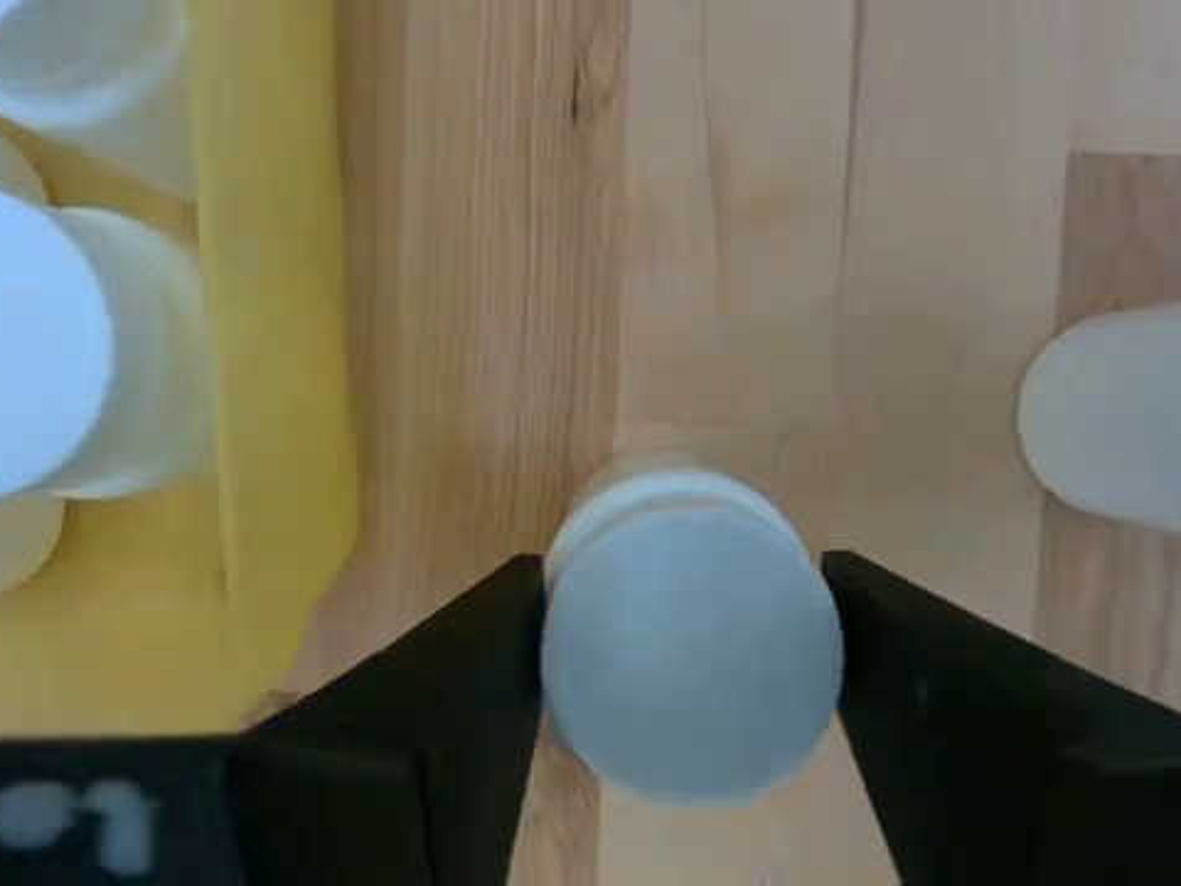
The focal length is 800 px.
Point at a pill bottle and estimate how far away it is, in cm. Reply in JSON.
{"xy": [690, 633], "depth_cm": 9.0}
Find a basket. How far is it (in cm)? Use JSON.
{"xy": [281, 370], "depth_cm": 11.7}
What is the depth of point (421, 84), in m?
0.155
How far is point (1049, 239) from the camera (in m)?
0.157
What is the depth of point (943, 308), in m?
0.158
